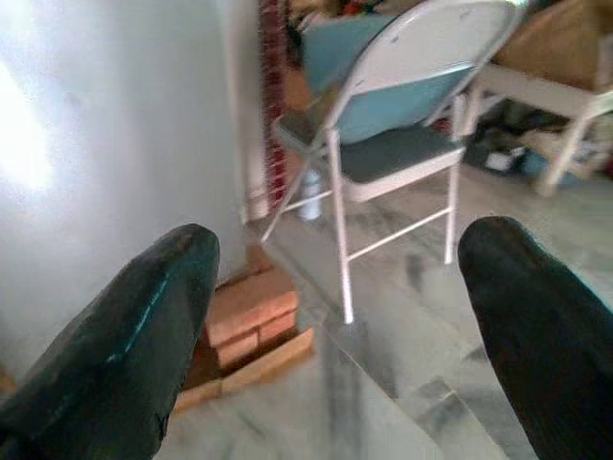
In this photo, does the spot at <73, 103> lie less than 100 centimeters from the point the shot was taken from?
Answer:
Yes
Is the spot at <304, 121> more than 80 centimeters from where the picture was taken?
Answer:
Yes
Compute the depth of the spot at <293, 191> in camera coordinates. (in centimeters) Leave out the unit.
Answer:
100.1
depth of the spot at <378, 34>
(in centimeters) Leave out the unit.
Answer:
62.2
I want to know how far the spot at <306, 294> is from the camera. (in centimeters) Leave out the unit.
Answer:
108.0
